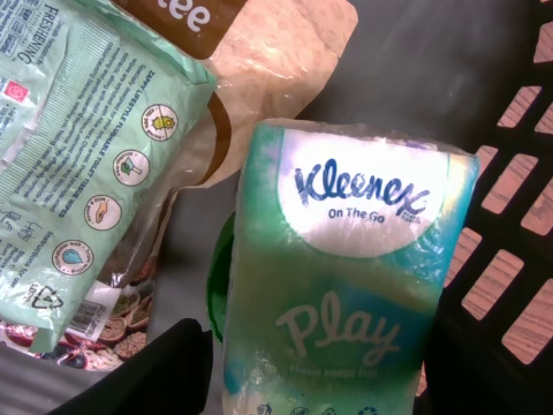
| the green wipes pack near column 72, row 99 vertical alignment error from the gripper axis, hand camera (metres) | up 0.049 |
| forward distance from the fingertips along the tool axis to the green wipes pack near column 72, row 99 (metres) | 0.060 |
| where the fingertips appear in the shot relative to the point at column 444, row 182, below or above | below |
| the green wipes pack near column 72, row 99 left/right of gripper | left |
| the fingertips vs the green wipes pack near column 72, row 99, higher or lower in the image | lower |
